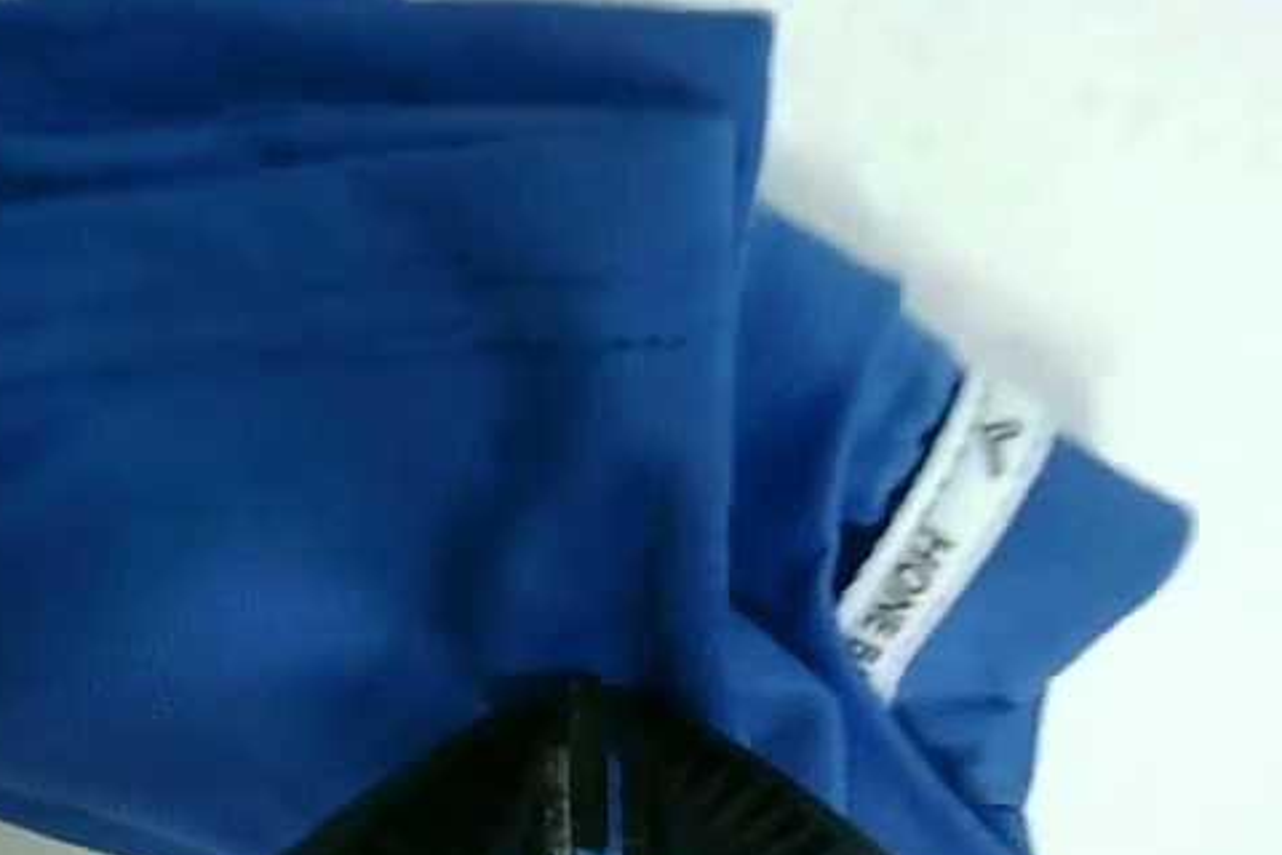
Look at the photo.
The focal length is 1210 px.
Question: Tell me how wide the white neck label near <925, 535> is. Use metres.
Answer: 0.011 metres

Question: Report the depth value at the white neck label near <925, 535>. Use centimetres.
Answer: 12.6 centimetres

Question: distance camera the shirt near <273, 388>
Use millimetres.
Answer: 128 millimetres

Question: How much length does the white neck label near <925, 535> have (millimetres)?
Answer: 34 millimetres

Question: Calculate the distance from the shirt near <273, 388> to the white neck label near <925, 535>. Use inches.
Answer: 2.8 inches

